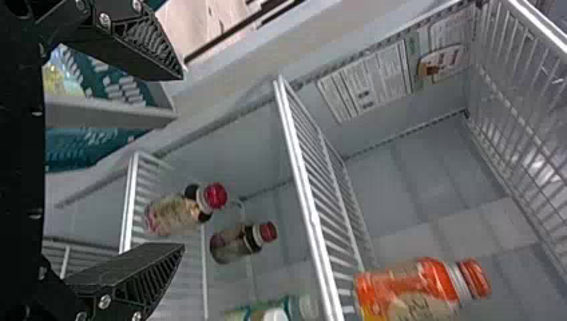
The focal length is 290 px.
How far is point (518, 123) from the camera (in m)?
0.414
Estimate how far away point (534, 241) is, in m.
0.487
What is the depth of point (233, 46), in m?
0.418
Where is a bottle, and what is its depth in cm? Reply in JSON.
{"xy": [416, 290], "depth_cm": 28.8}
